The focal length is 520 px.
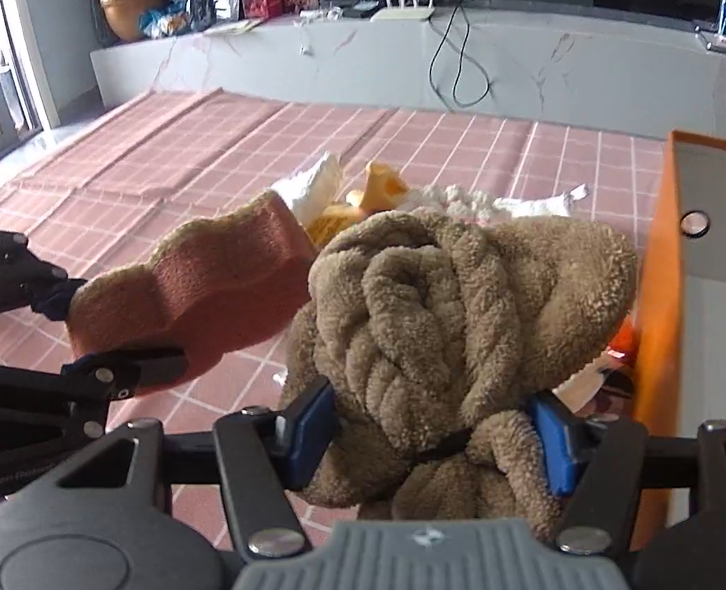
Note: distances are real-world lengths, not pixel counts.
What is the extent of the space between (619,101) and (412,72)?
2.228 feet

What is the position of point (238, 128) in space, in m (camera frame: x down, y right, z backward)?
(-0.223, -0.174, -0.676)

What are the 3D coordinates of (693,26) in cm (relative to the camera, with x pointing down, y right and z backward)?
(-87.9, 105.5, -129.4)

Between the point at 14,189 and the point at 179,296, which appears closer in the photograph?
the point at 179,296

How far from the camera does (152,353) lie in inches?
7.66

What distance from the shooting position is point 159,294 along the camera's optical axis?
18.6 centimetres

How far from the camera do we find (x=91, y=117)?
7.755 feet

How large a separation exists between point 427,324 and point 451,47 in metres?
1.605

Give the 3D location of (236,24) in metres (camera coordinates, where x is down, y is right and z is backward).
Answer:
(-1.093, -0.551, -1.911)

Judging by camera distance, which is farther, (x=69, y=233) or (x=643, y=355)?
(x=69, y=233)

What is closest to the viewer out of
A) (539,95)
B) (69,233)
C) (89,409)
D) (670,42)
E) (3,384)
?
(3,384)

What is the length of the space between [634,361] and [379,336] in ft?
0.661

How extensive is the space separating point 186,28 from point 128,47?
35.6 centimetres

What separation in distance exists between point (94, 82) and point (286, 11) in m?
1.277

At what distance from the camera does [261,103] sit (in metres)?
0.741

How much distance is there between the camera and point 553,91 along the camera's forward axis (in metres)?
1.448

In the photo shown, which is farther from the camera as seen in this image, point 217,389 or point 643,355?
point 217,389

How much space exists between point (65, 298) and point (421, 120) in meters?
0.505

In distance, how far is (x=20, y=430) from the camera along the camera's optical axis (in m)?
0.131

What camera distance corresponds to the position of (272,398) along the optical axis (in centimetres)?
31.8

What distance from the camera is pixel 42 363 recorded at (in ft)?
1.258

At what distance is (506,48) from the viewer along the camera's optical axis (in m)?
1.427

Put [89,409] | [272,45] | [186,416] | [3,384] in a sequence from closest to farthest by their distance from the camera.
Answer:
1. [3,384]
2. [89,409]
3. [186,416]
4. [272,45]
